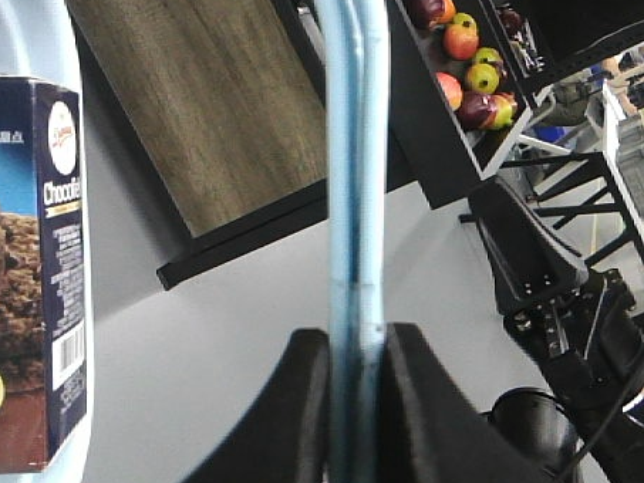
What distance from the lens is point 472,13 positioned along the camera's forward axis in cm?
165.5

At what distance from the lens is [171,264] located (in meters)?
1.513

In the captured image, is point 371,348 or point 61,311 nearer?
point 371,348

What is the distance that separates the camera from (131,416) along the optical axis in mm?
1392

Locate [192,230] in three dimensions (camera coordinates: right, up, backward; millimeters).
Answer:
(-264, 23, -1454)

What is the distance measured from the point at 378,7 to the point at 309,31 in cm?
113.4

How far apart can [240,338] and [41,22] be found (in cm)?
150.2

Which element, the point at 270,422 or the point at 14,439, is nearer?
the point at 270,422

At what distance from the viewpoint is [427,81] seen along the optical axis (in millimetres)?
1086

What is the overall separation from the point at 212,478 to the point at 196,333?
153.9cm

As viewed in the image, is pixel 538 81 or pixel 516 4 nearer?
pixel 538 81

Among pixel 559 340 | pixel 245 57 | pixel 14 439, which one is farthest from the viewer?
pixel 245 57

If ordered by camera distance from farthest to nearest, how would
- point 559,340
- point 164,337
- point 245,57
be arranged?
point 164,337 > point 245,57 > point 559,340

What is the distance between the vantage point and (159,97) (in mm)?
1370

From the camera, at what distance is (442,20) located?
140.3cm

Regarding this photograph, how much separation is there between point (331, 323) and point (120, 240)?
4.623ft

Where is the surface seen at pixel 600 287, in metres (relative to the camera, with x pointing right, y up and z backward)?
(0.155, -0.026, -0.390)

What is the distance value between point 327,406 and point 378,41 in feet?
0.176

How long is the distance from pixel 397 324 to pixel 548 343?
0.995 feet

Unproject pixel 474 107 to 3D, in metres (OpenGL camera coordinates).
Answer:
(0.282, 0.249, -1.281)

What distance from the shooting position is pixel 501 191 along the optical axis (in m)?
0.404

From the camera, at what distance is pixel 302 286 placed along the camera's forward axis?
6.627ft

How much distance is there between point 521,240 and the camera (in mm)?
390
